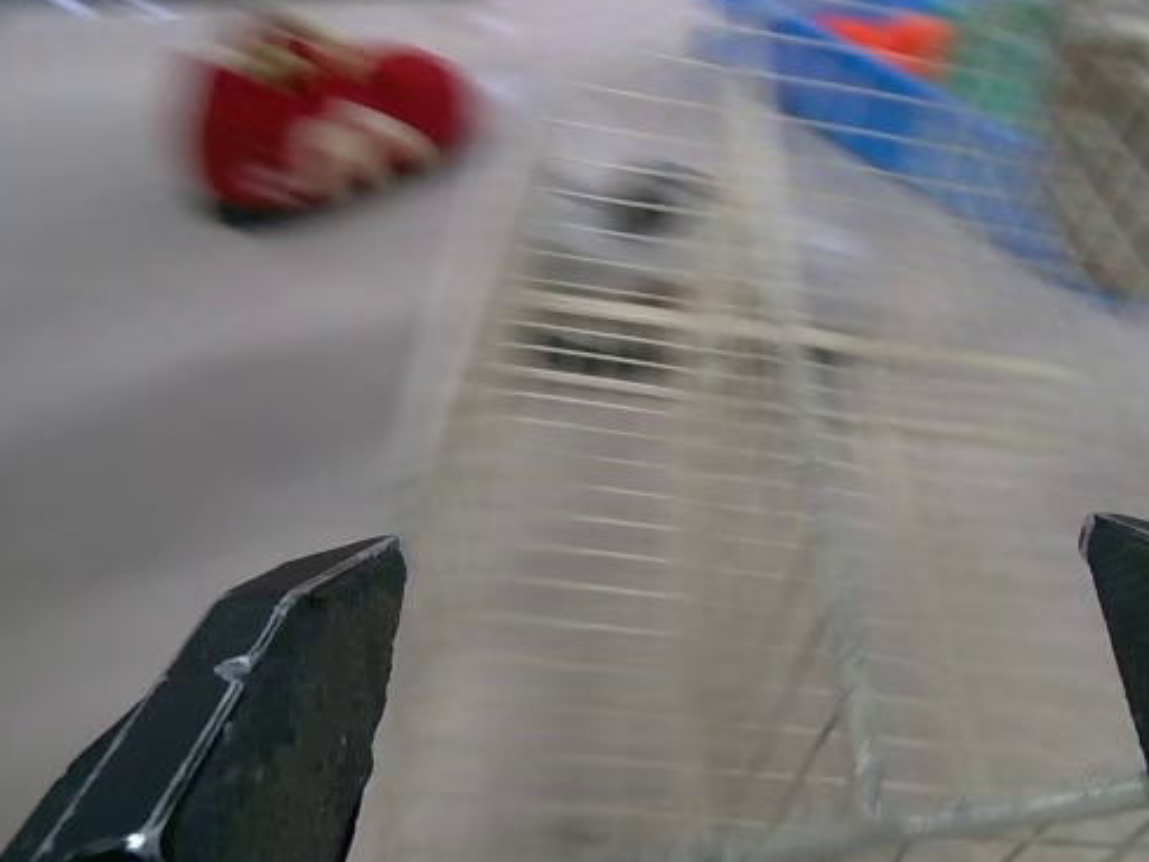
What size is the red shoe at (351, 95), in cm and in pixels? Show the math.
Actual span: about 12.5 cm
Endpoints: (195, 146), (450, 64)
Apparent span = sqrt((450 - 195)^2 + (146 - 64)^2) = 268 px
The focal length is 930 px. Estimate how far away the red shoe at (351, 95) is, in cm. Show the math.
Distance = focal length * actual span / apparent span = 930 * 12.5 / 268 = 43.4 cm
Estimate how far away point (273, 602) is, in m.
0.074
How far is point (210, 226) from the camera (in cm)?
36.9
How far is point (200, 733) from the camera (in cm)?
6.1
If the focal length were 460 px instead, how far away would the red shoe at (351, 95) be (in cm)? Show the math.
Distance = focal length * actual span / apparent span = 460 * 12.5 / 268 = 21.5 cm
